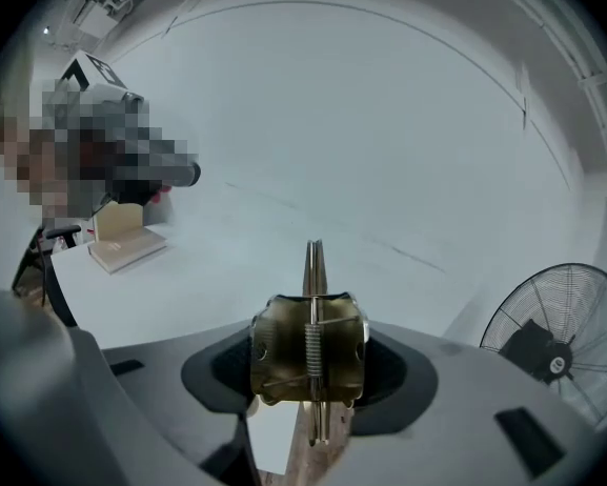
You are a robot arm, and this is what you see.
From the viewpoint of this photo, the surface at (304,171) is 0.563 metres away.
From the viewpoint of this photo, the surface at (362,300) is 0.662 metres away.
From the viewpoint of this photo, the surface at (242,267) is 0.666 metres away.
From the viewpoint of this photo, the surface at (219,304) is 0.569 metres away.
